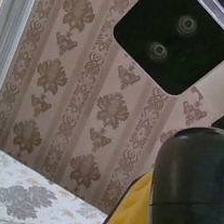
How far off is the surface at 9,131 from the surface at 64,110? Answer in a sentence.
Answer: The vector from the surface at 64,110 to the surface at 9,131 has a length of 5.4 inches.
Camera-wise, the surface at 77,45 or the surface at 216,38, which is closer? Answer in a sentence.
Answer: Weighing the surface at 77,45 against the surface at 216,38 for camera distance, the nearer is the surface at 216,38.
Of the surface at 79,16 and the surface at 210,139, which sits deeper in the scene? Answer in a sentence.
Answer: Comparing the surface at 79,16 with the surface at 210,139, the object at greater depth is the surface at 79,16.
camera distance: the surface at 64,110 less than the surface at 218,205?
Answer: no
Tell me how far into the scene the surface at 9,131 sits, measured from the camera. Answer in a sentence.
Answer: The estimated depth of the surface at 9,131 from the camera is 36.1 inches.
